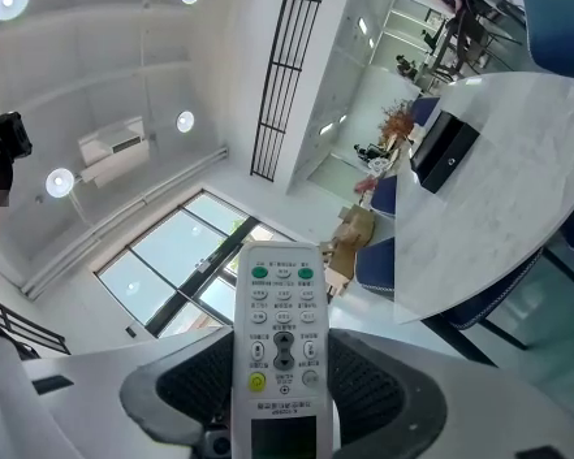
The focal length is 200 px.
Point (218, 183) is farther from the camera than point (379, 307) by two hundred twenty-eight centimetres.
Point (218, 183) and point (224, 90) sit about two hundred thirty-seven centimetres from each other.
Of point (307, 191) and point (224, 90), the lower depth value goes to point (224, 90).
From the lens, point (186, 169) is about four hundred fifty-one centimetres away.
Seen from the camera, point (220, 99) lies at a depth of four hundred twenty-five centimetres.
